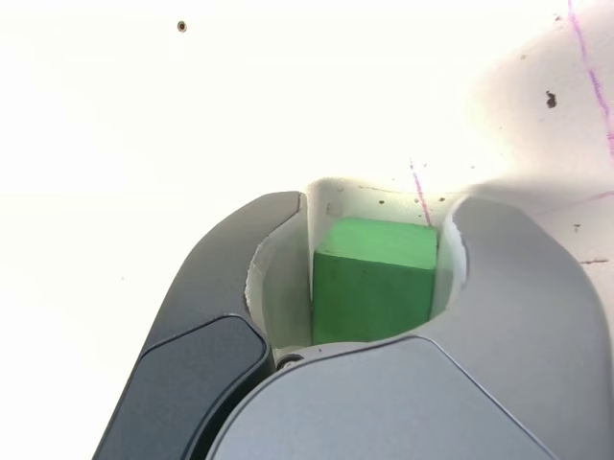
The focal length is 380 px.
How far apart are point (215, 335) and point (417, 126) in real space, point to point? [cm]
9.8 cm
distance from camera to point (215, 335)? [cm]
7.0 cm
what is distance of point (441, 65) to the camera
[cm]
12.0 cm
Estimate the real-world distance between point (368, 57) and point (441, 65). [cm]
2.4 cm
